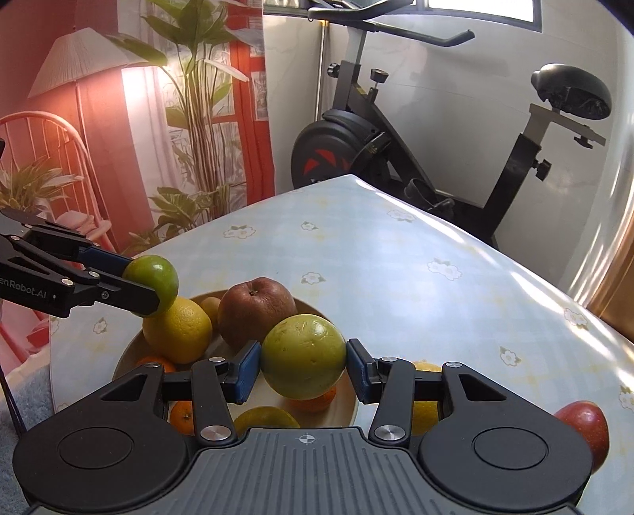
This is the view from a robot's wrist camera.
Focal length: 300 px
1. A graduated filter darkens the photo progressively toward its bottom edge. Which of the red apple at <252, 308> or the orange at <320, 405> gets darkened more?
the orange
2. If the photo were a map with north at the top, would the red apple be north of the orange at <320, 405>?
yes
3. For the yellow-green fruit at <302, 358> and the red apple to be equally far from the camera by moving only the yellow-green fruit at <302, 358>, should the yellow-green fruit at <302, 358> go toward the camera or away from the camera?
away from the camera
